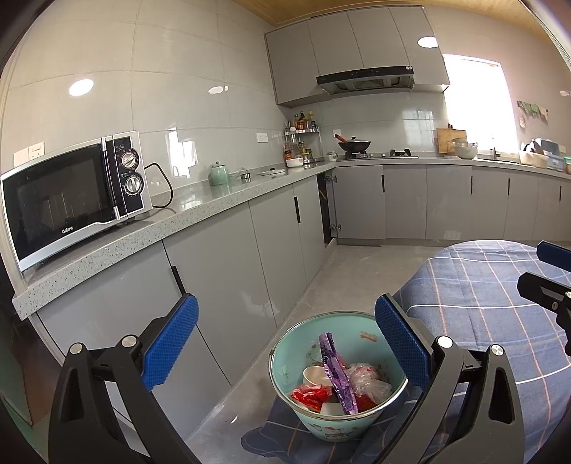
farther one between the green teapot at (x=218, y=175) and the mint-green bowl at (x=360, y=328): the green teapot
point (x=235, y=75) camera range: 1447 mm
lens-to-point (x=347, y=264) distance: 1704 mm
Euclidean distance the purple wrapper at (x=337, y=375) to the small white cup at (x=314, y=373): 64 mm
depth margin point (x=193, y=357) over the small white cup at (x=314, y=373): 199 mm
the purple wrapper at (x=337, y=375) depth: 331 mm
